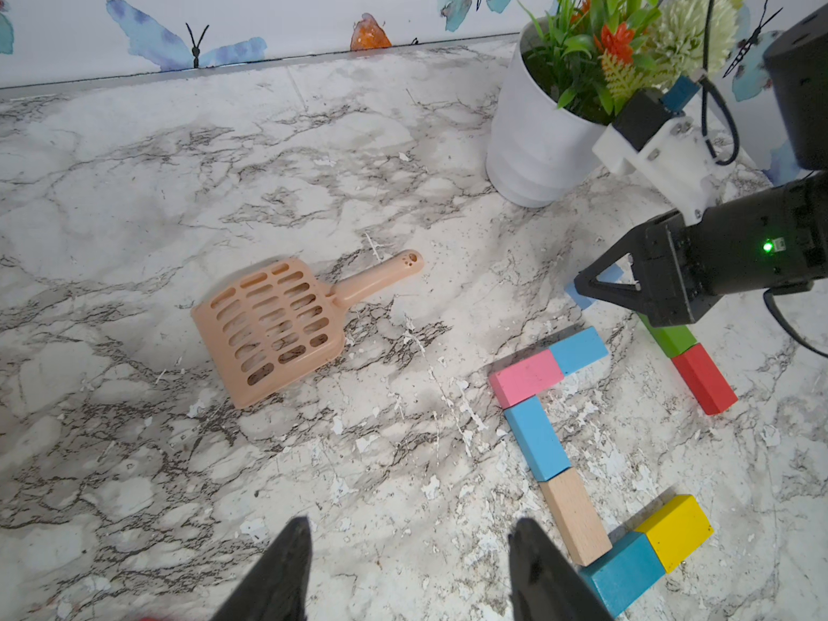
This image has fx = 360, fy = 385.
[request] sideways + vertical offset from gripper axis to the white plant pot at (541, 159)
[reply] 123 mm right, 67 mm up.
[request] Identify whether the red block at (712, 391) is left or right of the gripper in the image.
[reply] Right.
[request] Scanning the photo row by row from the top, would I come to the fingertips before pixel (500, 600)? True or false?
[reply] True.
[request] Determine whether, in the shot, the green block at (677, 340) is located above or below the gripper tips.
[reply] Above.
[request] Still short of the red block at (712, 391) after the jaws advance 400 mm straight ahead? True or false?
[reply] False.
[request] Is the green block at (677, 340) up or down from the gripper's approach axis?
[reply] Down.
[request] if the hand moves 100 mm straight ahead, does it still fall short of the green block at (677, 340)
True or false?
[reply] True.
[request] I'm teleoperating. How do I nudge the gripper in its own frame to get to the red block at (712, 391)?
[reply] 291 mm right, 119 mm down, 220 mm forward.
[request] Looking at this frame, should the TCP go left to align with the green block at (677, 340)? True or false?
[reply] False.
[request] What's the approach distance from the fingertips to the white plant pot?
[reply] About 304 mm.
